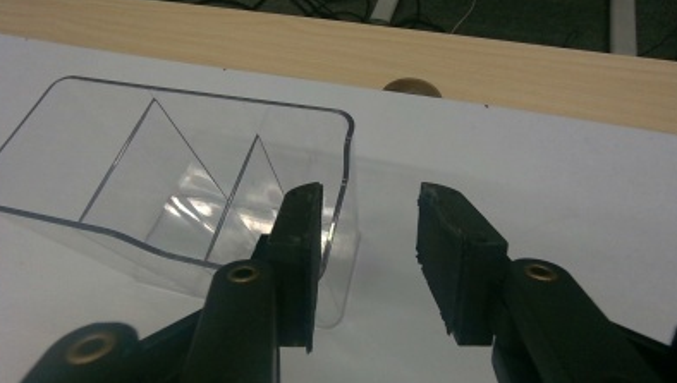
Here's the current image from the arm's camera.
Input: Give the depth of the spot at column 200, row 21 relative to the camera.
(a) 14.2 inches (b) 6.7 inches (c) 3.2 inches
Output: a
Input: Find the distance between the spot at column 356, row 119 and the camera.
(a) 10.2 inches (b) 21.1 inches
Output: a
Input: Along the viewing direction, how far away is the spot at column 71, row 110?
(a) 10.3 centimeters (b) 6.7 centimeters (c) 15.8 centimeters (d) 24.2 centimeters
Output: c
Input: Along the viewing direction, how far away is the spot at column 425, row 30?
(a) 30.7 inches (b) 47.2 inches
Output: b
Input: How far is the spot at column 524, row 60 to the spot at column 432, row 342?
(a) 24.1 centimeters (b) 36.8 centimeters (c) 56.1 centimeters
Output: a
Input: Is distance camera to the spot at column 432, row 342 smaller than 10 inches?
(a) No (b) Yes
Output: b
